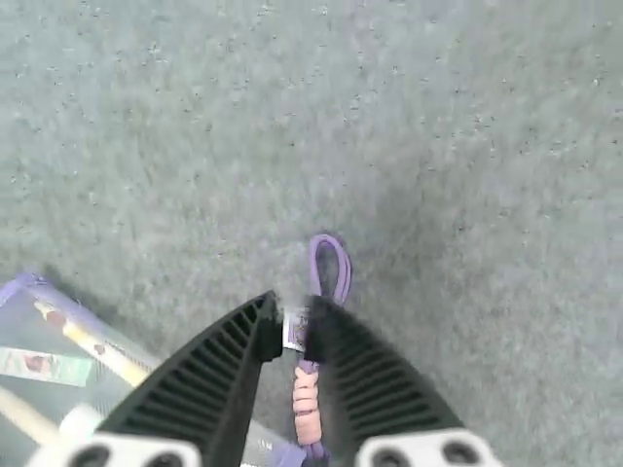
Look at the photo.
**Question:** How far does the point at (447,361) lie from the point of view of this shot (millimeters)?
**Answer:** 285 millimeters.

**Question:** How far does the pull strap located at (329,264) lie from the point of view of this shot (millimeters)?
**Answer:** 308 millimeters.

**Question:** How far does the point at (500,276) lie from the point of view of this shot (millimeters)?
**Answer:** 305 millimeters.

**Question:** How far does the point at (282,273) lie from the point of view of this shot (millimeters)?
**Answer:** 305 millimeters.

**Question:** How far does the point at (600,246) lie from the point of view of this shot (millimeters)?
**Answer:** 313 millimeters.

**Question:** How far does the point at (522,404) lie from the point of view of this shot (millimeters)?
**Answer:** 276 millimeters.

